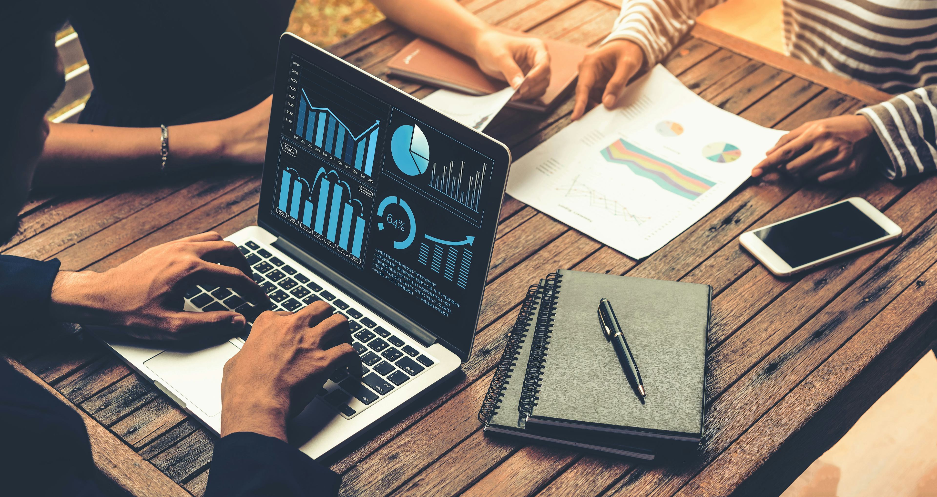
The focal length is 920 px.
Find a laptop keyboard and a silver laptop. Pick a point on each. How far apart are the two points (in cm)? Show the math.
Laptop keyboard: pixel (365, 329), depth ≈ 81.9 cm
Silver laptop: pixel (355, 243), depth ≈ 83.4 cm
Offset in the image plane ≈ 7.7 cm
Depth offset = 83.4 − 81.9 = 1.5 cm
Total distance = √(offset in the image plane² + depth offset²) = √(7.7² + 1.5²) = 7.8 cm
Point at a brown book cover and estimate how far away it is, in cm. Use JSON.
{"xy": [479, 82], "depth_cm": 113.5}
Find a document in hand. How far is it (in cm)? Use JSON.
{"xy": [642, 166], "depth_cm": 102.5}
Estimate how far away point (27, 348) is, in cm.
82.3
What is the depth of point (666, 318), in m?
0.82
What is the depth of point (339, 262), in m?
0.85
